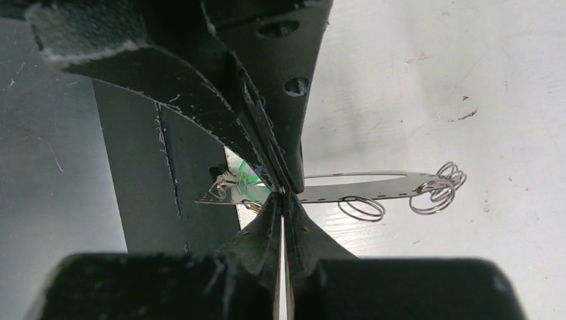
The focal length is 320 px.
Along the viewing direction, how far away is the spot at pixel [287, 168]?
0.134 m
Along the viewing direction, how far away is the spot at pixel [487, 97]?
0.282 m
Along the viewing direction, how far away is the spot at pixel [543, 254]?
0.284 m
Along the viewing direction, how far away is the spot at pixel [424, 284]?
0.031 m
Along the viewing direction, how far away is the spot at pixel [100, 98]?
0.330 m
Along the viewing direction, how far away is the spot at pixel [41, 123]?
0.342 m
